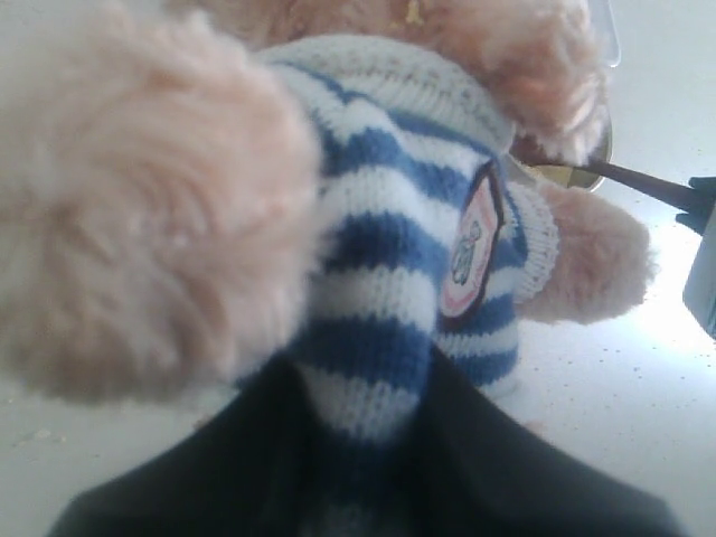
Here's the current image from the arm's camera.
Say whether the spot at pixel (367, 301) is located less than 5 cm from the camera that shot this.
no
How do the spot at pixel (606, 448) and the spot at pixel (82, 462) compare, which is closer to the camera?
the spot at pixel (82, 462)
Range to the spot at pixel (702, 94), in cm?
around 66 cm
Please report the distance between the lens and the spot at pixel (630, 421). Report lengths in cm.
around 42 cm
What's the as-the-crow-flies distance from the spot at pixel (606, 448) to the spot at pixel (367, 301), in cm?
around 38 cm
